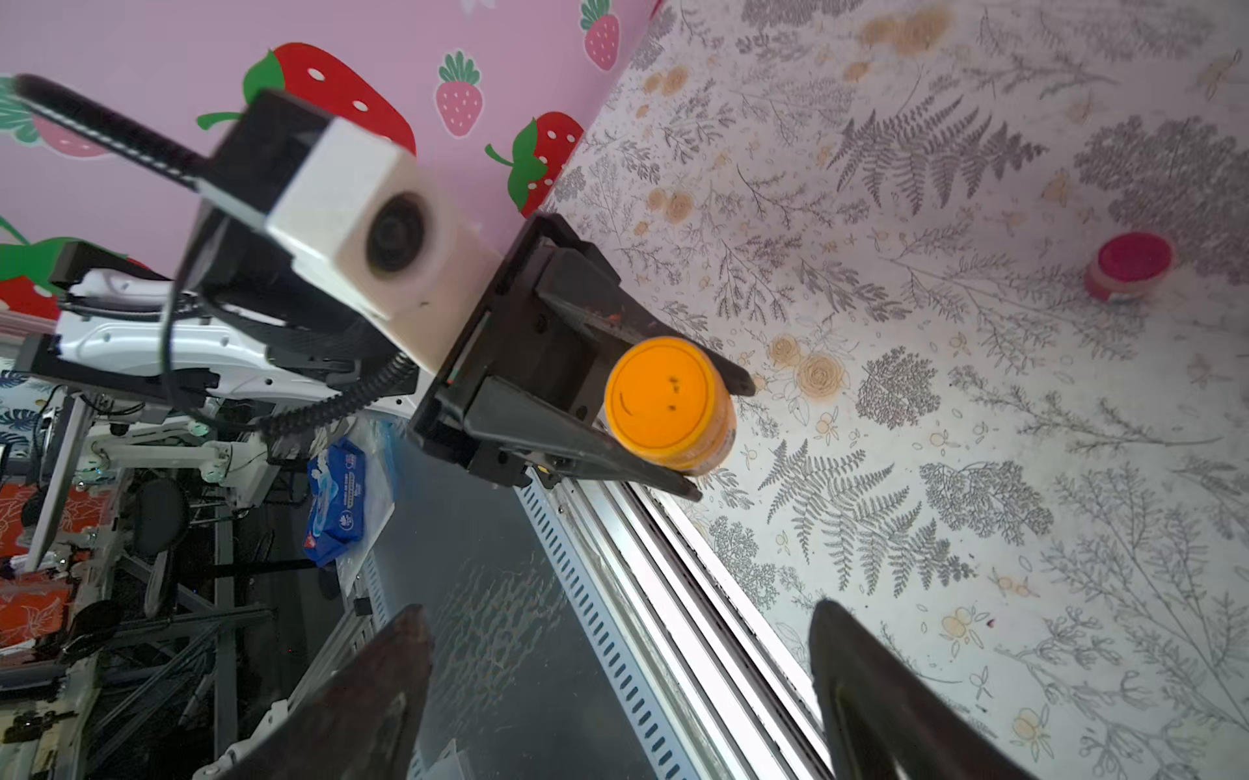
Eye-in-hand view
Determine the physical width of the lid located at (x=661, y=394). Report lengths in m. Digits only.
0.029

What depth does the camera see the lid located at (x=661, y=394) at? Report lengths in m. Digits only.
0.115

